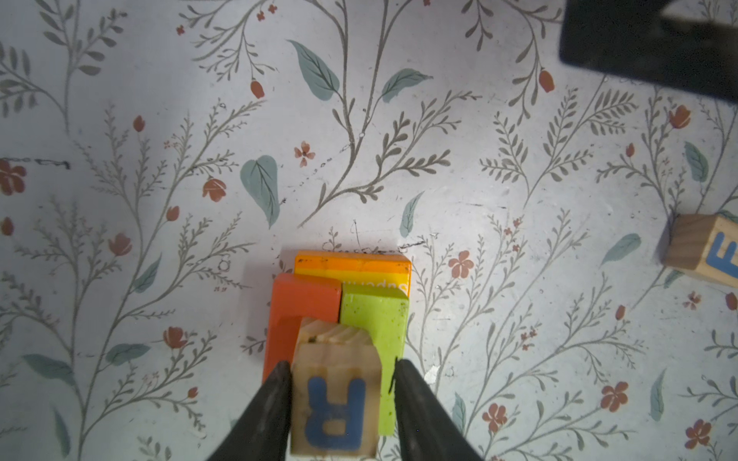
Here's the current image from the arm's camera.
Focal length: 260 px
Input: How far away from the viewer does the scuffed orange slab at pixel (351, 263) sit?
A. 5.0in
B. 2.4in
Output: A.
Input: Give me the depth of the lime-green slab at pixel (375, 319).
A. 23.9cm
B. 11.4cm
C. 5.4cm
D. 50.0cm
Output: B.
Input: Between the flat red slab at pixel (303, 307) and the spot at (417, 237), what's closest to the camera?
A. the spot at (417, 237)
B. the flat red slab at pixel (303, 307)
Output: B.
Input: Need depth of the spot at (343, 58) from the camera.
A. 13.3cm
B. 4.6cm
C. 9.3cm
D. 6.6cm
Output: A.
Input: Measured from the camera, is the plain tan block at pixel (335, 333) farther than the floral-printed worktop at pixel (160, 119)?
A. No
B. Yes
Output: A.
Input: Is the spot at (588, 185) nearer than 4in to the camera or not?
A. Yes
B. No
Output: B.
